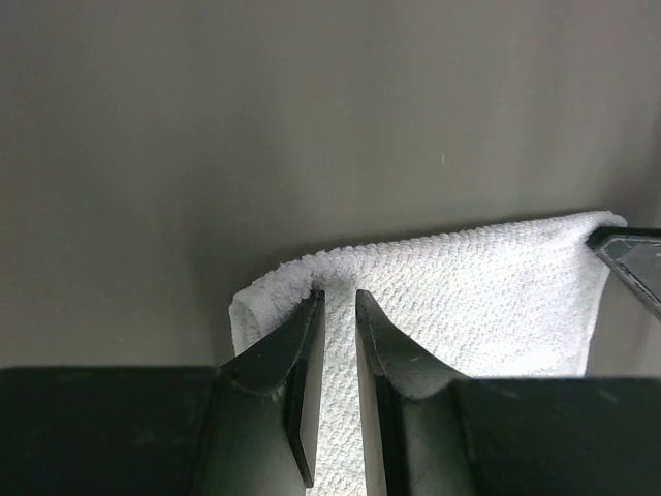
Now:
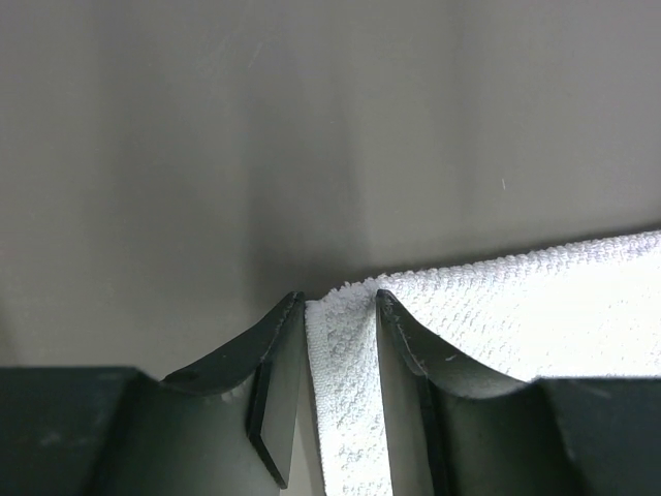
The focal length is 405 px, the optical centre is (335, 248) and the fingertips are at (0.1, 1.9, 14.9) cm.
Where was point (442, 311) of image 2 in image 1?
[374, 285]
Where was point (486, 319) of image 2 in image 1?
[417, 296]
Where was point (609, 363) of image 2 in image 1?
[519, 339]
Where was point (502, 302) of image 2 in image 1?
[433, 279]
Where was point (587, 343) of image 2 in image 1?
[503, 321]
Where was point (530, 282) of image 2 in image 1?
[460, 260]
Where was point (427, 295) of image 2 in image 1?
[365, 271]
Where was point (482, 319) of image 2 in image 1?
[413, 296]
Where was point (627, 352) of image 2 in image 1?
[533, 329]
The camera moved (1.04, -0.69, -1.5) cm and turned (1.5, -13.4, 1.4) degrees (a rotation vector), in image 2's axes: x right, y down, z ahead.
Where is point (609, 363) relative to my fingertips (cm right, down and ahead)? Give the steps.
Same point in image 1: (519, 339)
Lens distortion: small
Corrected for the turn = (519, 339) rotated by (-1.5, 13.4, -1.4) degrees = (654, 359)
Disparity in x = 654 - 609 = 45 px
Pixels from centre = 654 - 335 = 319 px
Depth = (focal length × move right - pixels from centre × move ahead) / disparity = (405 × 1.04 - 319 × (-1.5)) / 45 = (421.2 - (-478.5)) / 45 = 899.7 / 45 = 20.0 cm
Right of the camera ≈ 13.7 cm
Down from the camera ≈ 5.7 cm
Offset = (right, down, depth) - fingertips = (13.7, 5.7, 20.0) - (0.1, 1.9, 14.9) = (13.6, 3.8, 5.1) cm
Would closing now pinch that exact spot? no
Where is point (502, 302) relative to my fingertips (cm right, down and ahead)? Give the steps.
Same point in image 1: (433, 279)
Lens distortion: small
Corrected for the turn = (433, 279) rotated by (-1.5, 13.4, -1.4) degrees = (543, 289)
Disparity in x = 543 - 502 = 41 px
Pixels from centre = 543 - 335 = 208 px
Depth = (focal length × move right - pixels from centre × move ahead) / disparity = (405 × 1.04 - 208 × (-1.5)) / 41 = (421.2 - (-312)) / 41 = 733.2 / 41 = 17.9 cm
Right of the camera = (x - centre x) × depth / focal length = (502 - 335) × 17.9 / 405 = 7.4 cm
Down from the camera = (y - centre y) × depth / focal length = (302 - 248) × 17.9 / 405 = 2.4 cm
Offset = (right, down, depth) - fingertips = (7.4, 2.4, 17.9) - (0.1, 1.9, 14.9) = (7.3, 0.5, 3.0) cm
Would closing now pinch that exact spot? no
